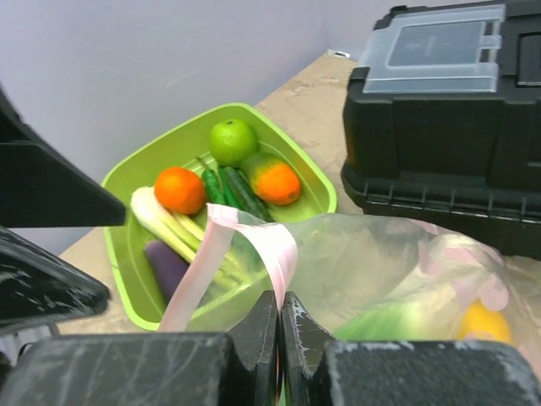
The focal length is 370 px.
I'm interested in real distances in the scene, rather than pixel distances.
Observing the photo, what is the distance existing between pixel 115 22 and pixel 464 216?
0.554 m

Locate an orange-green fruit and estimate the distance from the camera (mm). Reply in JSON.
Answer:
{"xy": [275, 181], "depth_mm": 512}

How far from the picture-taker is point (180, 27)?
62.3 cm

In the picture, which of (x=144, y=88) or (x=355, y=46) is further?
(x=355, y=46)

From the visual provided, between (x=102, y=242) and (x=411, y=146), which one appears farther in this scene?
(x=102, y=242)

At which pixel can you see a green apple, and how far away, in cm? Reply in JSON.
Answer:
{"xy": [232, 139], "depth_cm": 58.8}

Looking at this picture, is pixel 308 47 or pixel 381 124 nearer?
pixel 381 124

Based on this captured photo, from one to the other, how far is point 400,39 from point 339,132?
10.56 inches

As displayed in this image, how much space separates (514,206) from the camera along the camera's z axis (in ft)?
0.995

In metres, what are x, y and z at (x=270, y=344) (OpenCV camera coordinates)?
(0.000, 0.032, 0.084)

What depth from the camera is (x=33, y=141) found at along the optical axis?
8.31 inches

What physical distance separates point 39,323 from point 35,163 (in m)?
0.105

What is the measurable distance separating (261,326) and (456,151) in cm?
27.3

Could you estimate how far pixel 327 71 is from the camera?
0.761 metres

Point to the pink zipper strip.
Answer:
(275,244)

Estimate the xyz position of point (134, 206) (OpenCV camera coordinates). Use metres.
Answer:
(-0.213, 0.006, 0.584)

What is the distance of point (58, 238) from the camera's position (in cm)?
65.0

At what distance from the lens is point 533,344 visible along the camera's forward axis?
12.81 inches

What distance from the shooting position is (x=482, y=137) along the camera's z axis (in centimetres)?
28.5

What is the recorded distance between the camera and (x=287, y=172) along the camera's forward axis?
0.519m

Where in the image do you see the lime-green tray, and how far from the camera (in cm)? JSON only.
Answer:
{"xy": [174, 139], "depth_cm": 63.5}
